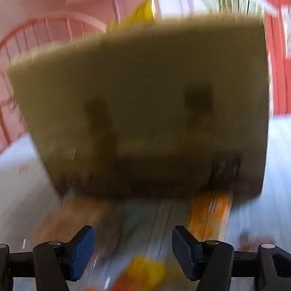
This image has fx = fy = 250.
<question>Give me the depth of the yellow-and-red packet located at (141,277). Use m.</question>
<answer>0.218 metres</answer>
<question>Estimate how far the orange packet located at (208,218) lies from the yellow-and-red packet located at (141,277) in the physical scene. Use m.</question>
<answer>0.093 metres</answer>
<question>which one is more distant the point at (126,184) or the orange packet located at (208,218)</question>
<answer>the point at (126,184)</answer>
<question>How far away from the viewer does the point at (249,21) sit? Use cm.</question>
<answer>20.1 centimetres</answer>
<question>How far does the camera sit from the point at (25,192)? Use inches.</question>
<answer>16.6 inches</answer>
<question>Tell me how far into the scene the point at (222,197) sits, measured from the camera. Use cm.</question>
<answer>28.0 centimetres</answer>
